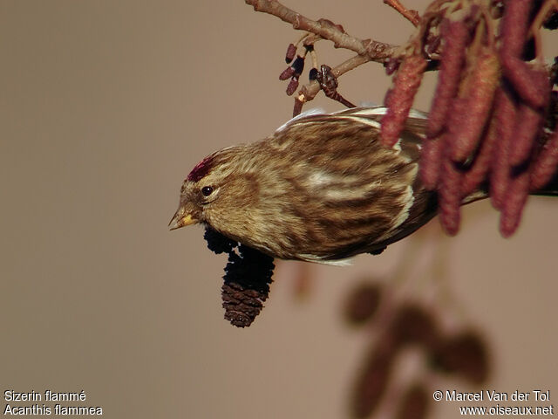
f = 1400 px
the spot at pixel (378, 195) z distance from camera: 33.2 cm
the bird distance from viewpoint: 33.7 cm
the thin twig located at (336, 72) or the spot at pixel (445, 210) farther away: the thin twig located at (336, 72)
